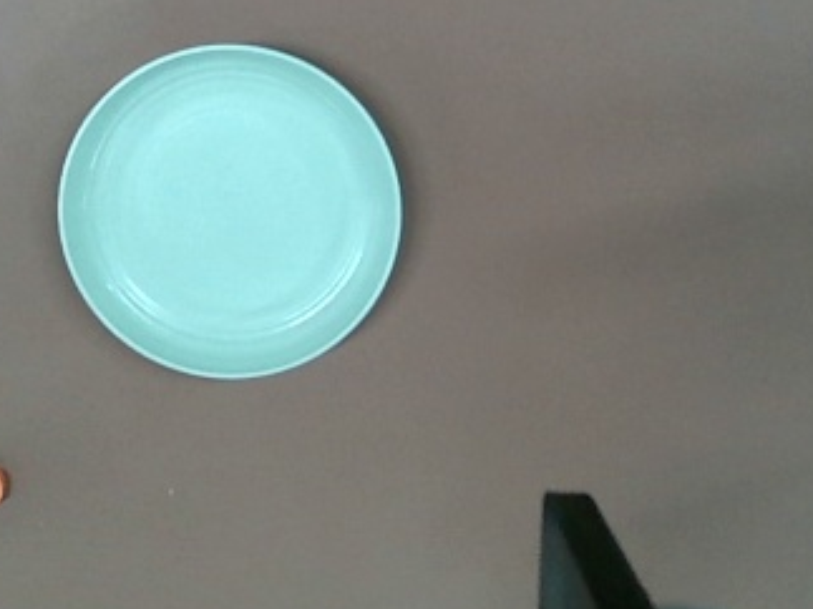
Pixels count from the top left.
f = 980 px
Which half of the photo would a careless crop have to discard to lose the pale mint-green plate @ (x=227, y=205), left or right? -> left
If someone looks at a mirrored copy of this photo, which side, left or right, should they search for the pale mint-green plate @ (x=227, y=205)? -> right
